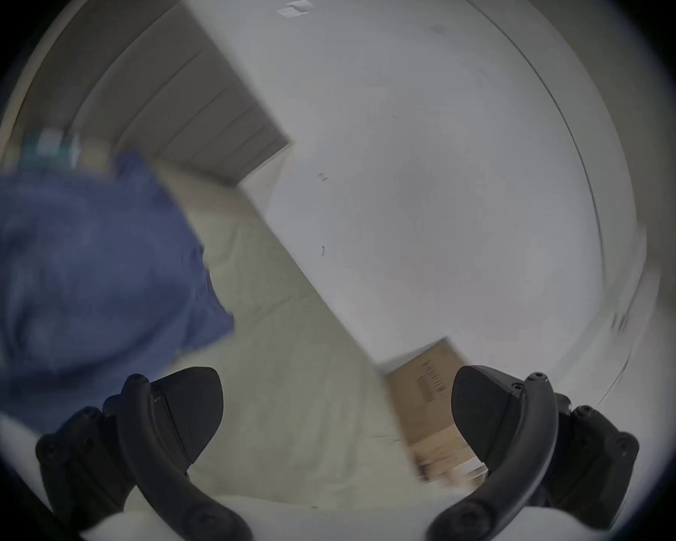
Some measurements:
The distance from the camera to point [394, 123] comes out to 998 millimeters.
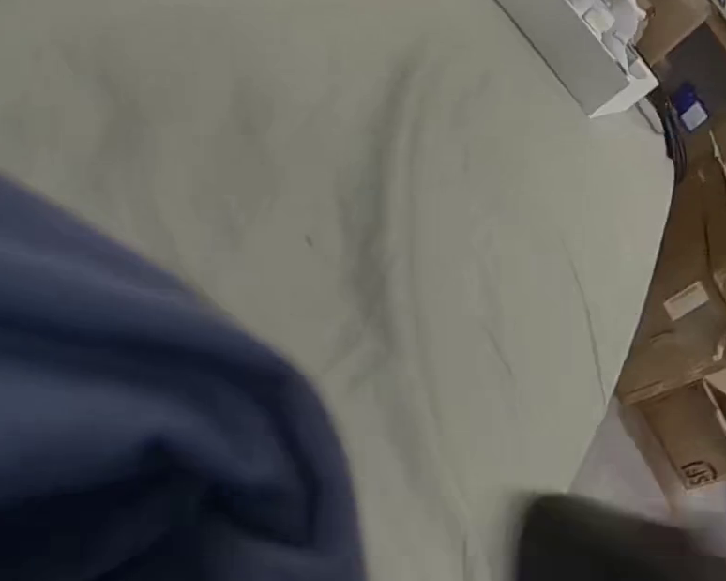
The distance from the camera to point [397, 348] comes out to 228 millimeters.
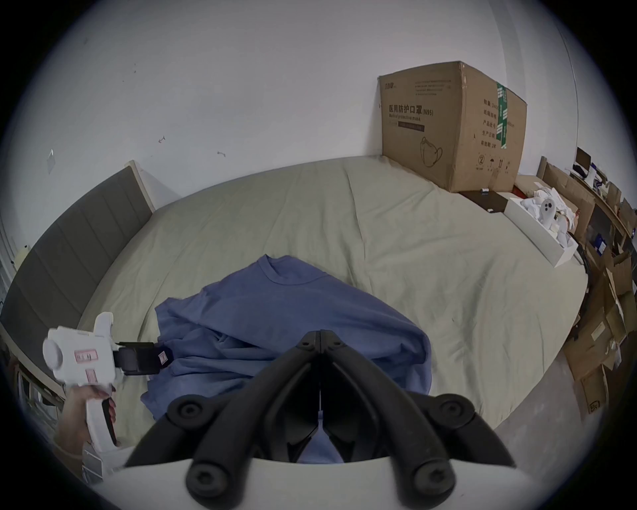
The distance from the camera to point [264, 289] comes out to 307 millimeters.
